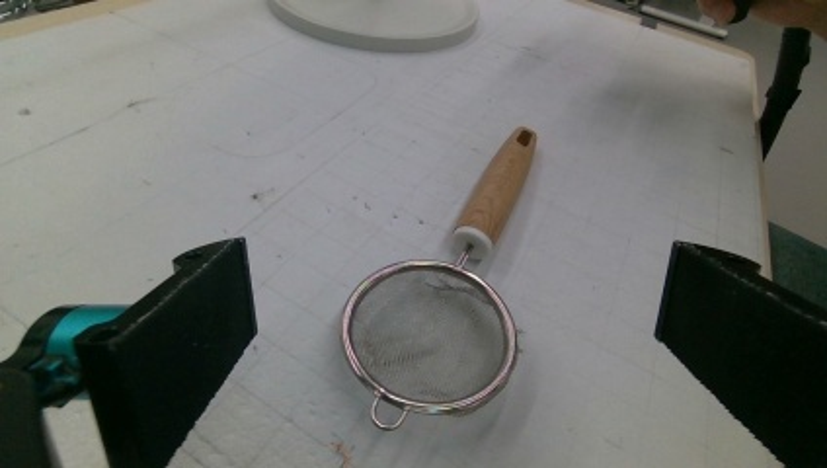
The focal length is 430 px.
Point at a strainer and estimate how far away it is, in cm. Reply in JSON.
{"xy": [430, 332], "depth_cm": 18.4}
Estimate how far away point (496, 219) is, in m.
0.214
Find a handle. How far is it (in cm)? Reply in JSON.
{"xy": [484, 219], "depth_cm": 21.0}
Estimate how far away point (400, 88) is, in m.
0.326
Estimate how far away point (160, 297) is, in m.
0.067
